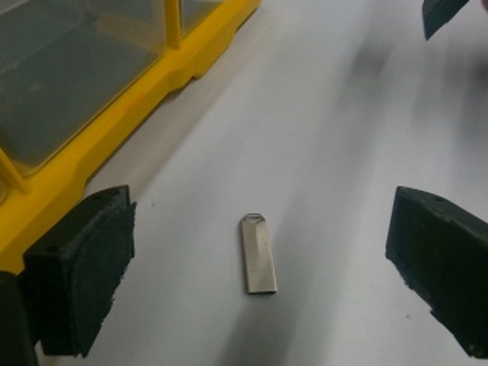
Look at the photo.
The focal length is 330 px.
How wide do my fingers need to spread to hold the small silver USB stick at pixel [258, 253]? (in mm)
12
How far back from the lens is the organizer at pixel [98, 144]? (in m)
0.159
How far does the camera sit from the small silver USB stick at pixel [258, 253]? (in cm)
15.6
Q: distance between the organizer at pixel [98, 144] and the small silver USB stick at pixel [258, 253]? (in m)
0.093
